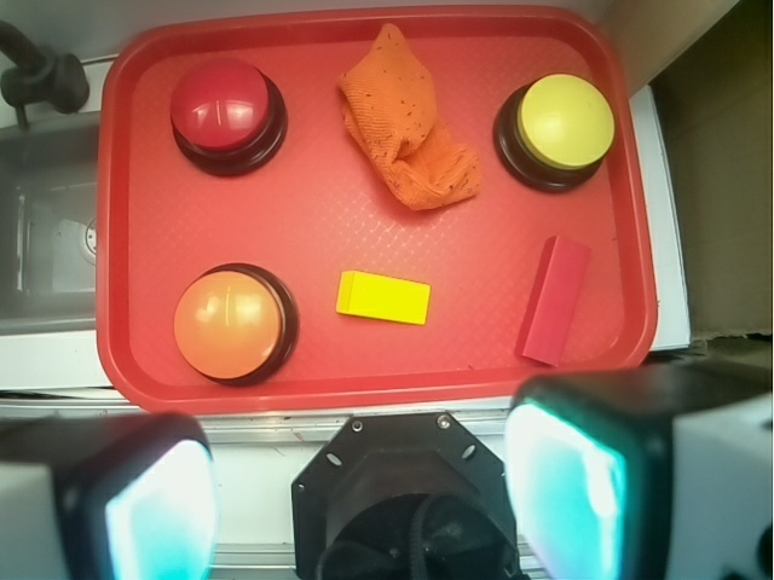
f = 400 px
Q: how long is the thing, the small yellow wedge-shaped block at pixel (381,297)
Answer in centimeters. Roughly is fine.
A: 7 centimeters.
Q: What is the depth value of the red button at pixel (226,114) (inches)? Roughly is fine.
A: 11 inches.
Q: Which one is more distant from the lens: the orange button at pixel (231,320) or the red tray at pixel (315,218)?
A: The red tray.
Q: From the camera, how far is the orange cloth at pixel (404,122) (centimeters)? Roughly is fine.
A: 28 centimeters.
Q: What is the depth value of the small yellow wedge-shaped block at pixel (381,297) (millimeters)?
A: 287 millimeters.
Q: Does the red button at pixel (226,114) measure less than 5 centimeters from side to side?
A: No.
